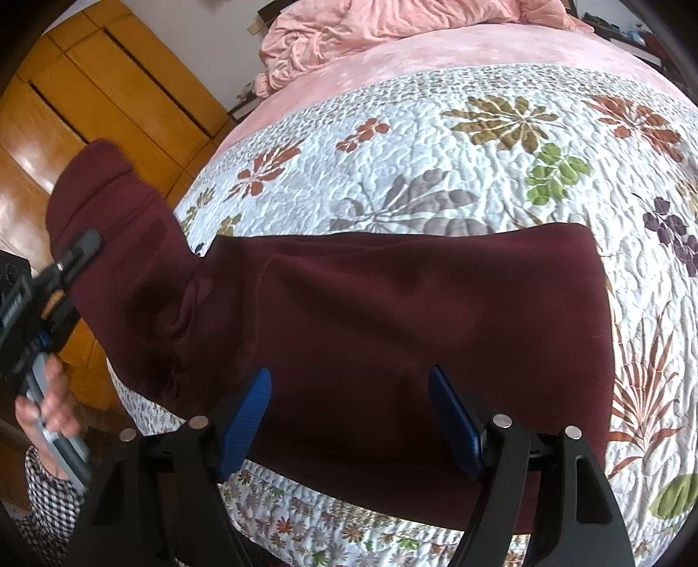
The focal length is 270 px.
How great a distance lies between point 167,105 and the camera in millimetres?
1266

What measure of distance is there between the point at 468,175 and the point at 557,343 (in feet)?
0.556

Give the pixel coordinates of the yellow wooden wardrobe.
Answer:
[109, 87]

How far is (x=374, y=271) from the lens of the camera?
0.570ft

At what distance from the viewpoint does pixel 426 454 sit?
0.114m

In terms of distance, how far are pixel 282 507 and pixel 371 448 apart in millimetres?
89

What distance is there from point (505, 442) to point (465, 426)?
0.60 inches

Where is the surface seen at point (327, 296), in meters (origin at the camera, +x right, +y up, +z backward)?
(-0.014, 0.000, -0.178)

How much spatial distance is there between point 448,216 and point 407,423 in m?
0.156

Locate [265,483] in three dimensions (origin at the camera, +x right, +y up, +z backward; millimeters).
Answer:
(-63, -139, -158)

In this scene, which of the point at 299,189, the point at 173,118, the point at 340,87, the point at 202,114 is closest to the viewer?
the point at 299,189

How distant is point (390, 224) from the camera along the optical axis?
21.9 cm

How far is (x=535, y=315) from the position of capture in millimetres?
112

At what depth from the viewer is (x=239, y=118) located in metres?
1.481

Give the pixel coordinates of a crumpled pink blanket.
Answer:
[384,26]

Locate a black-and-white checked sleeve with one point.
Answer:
[44, 510]

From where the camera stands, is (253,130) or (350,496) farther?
(253,130)

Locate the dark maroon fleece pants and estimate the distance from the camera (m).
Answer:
[415, 331], 0.144 m

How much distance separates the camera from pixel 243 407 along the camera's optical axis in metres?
0.084

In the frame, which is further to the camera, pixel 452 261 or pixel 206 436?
pixel 452 261

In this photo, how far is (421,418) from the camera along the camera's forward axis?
0.122 m
